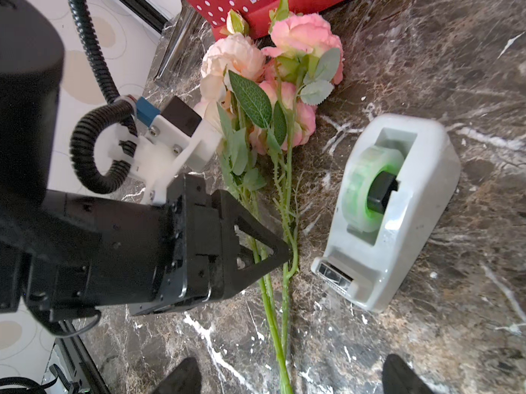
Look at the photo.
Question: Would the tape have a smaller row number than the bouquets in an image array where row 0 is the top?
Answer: no

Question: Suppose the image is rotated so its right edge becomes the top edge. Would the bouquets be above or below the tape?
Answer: below

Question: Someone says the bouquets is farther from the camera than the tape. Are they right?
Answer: yes

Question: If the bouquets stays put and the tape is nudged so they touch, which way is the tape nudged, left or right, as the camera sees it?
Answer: left

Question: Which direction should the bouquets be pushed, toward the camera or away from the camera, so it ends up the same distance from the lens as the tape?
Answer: toward the camera

